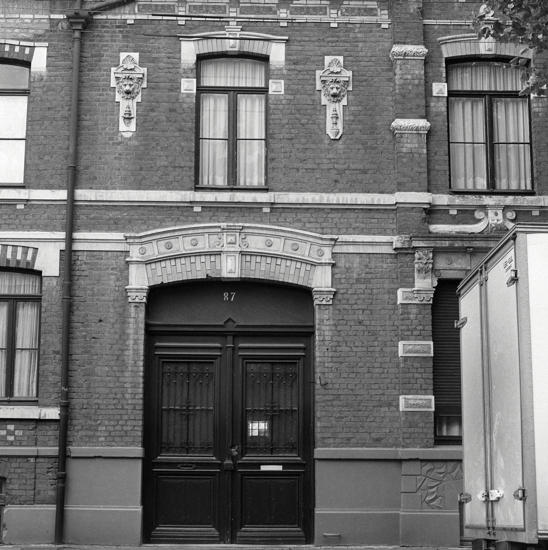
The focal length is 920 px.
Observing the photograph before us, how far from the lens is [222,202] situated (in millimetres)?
13991

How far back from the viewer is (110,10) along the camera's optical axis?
47.1 feet

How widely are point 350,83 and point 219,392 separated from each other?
5186 mm

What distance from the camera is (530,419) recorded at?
6.95m

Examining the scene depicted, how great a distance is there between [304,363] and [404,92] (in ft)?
14.5

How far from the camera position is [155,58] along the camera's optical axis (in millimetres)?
14313

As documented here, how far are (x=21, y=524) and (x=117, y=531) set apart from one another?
1372mm

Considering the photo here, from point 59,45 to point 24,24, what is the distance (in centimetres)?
62

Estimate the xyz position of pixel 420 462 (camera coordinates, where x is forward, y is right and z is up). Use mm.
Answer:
(13472, 2133, -2725)

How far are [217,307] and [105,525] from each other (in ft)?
11.8

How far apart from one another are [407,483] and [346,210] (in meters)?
4.14

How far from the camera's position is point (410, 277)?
45.6 feet

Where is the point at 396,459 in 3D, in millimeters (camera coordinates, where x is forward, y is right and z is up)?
(13511, 1787, -2682)

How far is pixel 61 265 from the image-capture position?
45.0 feet

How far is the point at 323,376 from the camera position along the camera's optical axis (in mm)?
13702

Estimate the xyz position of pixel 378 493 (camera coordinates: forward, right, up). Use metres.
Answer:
(13.48, 1.52, -3.17)

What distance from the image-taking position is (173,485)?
45.0 ft

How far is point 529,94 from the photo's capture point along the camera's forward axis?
1282 cm
